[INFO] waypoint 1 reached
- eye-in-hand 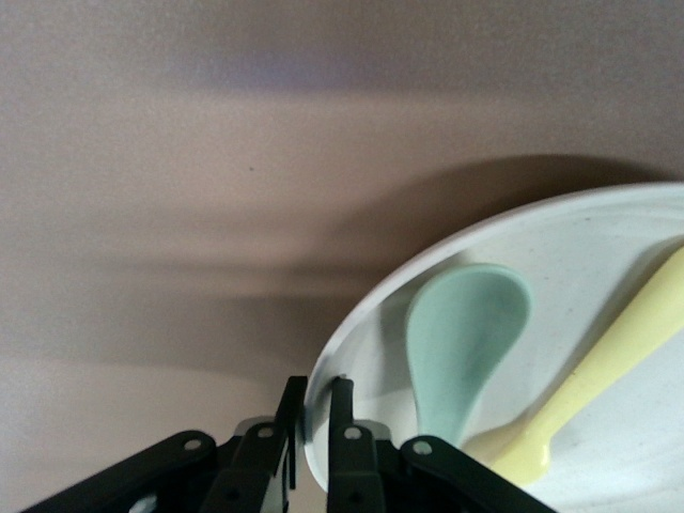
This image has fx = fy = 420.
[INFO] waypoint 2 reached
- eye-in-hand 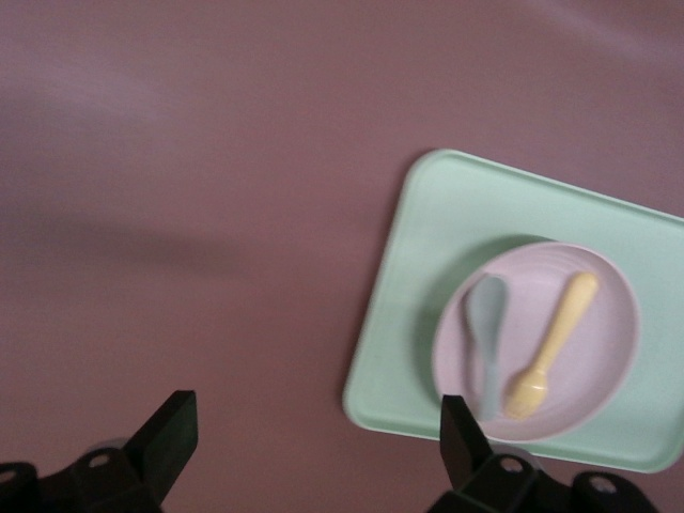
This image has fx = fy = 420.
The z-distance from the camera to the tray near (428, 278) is 36.9cm.
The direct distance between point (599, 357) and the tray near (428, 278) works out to 19.7cm.
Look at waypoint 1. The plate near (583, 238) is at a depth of 12.6cm.
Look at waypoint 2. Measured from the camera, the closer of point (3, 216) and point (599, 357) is point (3, 216).
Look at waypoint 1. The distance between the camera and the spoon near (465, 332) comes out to 14.5cm.
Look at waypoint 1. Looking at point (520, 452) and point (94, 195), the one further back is point (520, 452).
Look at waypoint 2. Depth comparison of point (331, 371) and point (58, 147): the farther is point (331, 371).
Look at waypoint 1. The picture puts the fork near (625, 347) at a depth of 14.5cm.
